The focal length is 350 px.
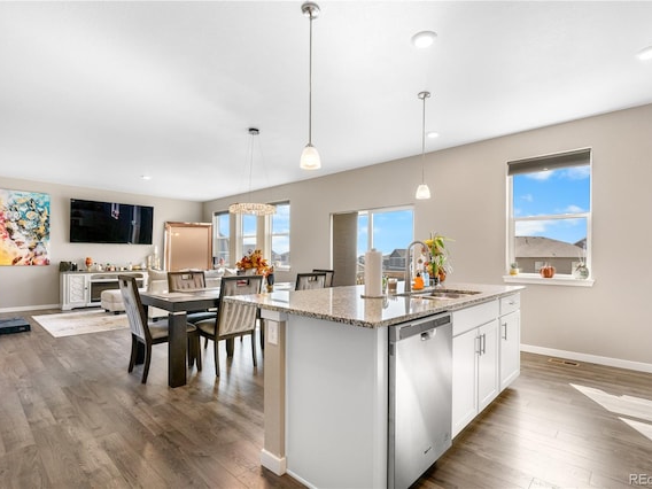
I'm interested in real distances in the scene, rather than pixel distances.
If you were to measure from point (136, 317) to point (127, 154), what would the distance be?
3014mm

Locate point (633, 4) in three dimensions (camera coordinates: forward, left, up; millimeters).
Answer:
(2045, -1833, 1434)

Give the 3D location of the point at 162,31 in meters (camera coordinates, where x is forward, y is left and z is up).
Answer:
(2.36, 1.08, 1.40)

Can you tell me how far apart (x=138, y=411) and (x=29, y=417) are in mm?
726

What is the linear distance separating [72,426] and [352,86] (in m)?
3.33

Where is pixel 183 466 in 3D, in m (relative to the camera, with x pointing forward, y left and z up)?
(1.98, 0.79, -1.24)

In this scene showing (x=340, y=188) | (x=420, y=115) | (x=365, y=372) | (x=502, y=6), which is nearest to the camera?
(x=365, y=372)

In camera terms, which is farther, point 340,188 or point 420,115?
point 340,188

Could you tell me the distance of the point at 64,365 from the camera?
12.3 feet

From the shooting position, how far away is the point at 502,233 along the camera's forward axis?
4340mm

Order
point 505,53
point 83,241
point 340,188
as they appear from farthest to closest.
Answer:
point 83,241 → point 340,188 → point 505,53

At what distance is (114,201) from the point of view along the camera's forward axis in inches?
324

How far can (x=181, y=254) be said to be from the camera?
9061 millimetres

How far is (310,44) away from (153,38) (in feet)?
3.56

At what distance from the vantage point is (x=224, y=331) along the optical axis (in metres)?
3.47

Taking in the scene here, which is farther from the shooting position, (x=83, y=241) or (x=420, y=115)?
(x=83, y=241)

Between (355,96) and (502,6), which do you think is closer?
(502,6)

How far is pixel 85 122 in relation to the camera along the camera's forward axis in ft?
13.0

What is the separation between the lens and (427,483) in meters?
1.80

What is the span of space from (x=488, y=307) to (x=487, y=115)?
2224 mm

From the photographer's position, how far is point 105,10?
2.17 meters

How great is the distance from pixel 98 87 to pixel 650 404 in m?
5.25

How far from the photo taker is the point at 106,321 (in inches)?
238
